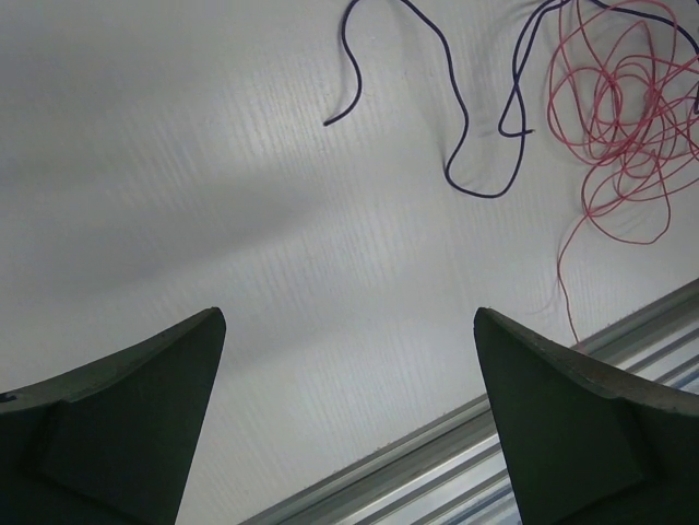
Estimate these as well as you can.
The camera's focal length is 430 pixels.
**For this image, determine the depth of pixel (49, 471).**
67 millimetres.

**Quick one: pixel (508, 222) nearer the lens than pixel (103, 300)?**
No.

**When you look at this photo, can you tell me which of the two, pixel (61, 216) or pixel (560, 202), is positioned farther away from the camera that took it?**
Pixel (560, 202).

**What distance separates pixel (103, 300) from pixel (560, 202)?**
262 millimetres.

**what is distance of pixel (629, 111) to the camera**
256 millimetres.

**What is the depth value of pixel (407, 327)?**
257 millimetres.

